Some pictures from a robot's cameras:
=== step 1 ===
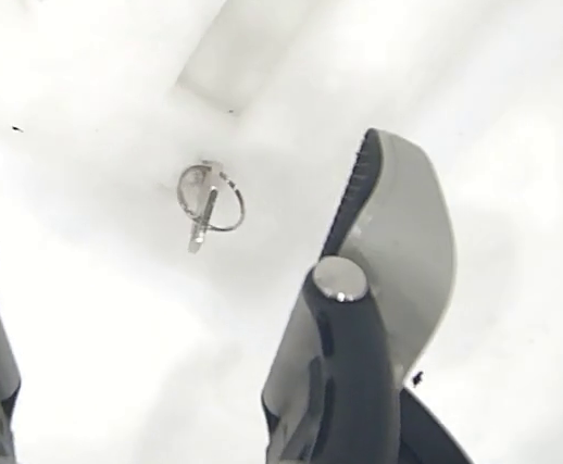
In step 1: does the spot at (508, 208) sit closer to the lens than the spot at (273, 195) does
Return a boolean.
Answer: False
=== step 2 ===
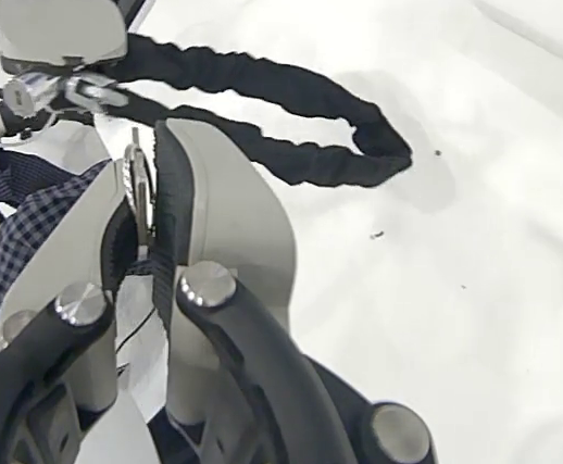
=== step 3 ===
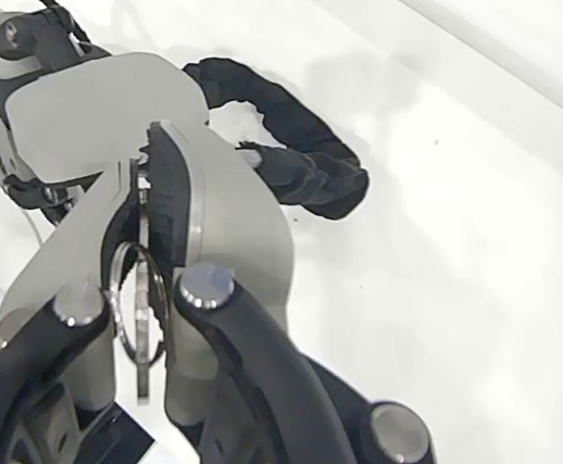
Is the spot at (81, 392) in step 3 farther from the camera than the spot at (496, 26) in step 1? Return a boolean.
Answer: False
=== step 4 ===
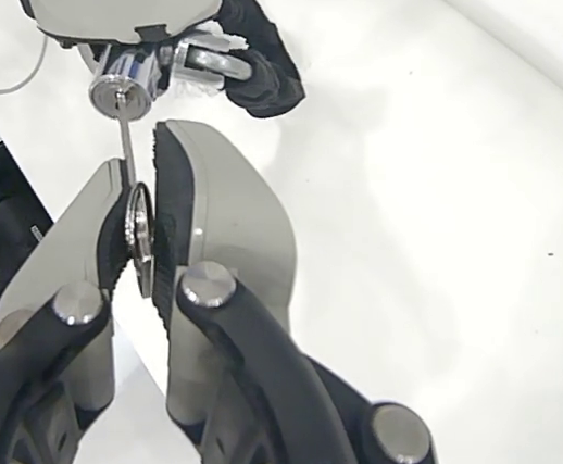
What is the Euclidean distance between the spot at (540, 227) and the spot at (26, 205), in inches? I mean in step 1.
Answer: 7.4
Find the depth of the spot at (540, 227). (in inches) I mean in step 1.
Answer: 7.9
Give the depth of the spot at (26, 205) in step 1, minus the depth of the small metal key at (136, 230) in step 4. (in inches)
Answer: 3.1
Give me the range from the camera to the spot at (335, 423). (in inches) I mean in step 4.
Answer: 2.9
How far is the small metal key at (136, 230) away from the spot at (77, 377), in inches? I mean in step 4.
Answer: 1.5
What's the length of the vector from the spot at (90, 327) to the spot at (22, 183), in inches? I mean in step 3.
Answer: 5.4
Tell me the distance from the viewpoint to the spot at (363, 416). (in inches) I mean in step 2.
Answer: 3.2
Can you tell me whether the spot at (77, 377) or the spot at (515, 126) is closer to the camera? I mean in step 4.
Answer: spot at (77, 377)
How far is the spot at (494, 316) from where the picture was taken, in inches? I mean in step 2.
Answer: 16.6
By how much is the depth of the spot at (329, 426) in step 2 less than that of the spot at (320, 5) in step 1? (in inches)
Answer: 2.3
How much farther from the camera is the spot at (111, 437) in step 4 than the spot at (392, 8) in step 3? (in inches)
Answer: 32.6
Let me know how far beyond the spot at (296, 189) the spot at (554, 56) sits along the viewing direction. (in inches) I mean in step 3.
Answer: 6.1
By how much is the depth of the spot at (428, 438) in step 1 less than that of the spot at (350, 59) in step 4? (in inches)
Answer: 13.5
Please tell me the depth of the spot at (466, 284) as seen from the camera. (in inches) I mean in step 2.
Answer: 17.1
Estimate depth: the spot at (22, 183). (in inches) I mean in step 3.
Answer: 7.5
